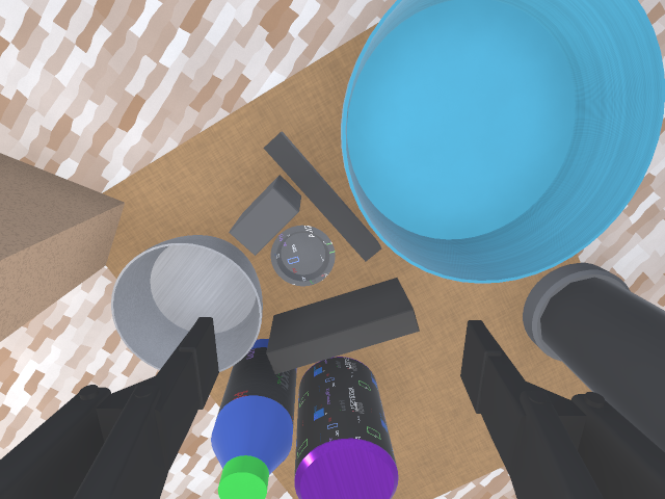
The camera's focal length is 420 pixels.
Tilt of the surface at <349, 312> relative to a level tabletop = 90°
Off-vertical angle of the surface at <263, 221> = 90°
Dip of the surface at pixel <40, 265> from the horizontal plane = 90°
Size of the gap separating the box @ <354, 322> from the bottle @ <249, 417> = 0.008 m
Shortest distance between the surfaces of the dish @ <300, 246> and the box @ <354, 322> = 0.020 m
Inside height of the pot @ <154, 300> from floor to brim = 0.050 m
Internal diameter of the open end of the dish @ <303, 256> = 0.044 m
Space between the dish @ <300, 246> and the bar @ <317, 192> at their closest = 0.011 m
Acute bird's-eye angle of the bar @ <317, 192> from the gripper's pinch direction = 49°
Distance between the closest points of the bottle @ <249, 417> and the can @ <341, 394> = 0.006 m
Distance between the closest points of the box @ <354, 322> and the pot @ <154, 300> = 0.010 m
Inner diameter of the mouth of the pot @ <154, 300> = 0.106 m
